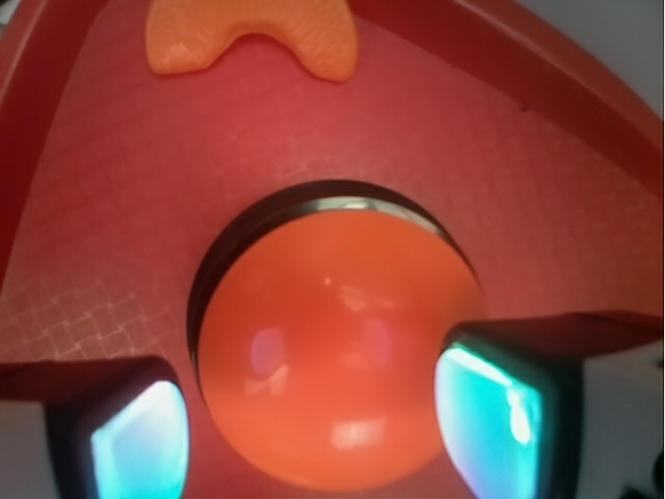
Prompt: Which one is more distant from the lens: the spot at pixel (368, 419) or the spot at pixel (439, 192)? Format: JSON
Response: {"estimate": "spot at pixel (439, 192)"}

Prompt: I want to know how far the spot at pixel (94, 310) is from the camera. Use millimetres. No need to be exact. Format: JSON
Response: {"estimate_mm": 104}

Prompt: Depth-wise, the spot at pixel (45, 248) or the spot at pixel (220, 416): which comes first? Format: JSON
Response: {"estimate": "spot at pixel (220, 416)"}

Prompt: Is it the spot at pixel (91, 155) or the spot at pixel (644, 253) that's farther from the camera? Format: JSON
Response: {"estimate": "spot at pixel (644, 253)"}

